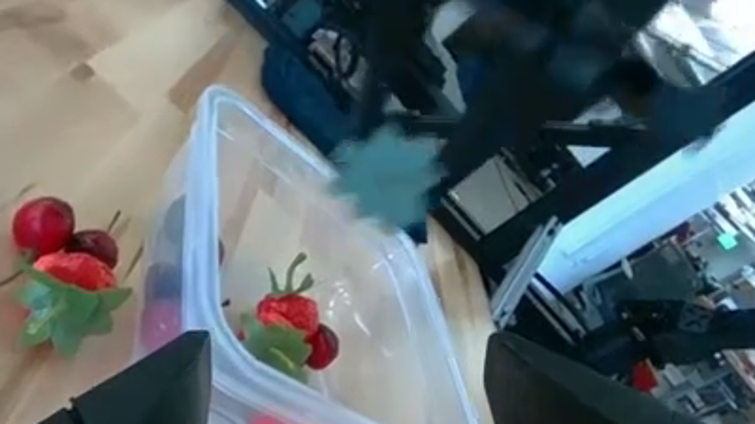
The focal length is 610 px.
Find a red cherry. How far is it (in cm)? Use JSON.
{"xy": [46, 223], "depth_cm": 20.7}
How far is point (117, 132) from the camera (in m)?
0.29
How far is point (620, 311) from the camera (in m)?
0.63
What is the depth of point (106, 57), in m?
0.32
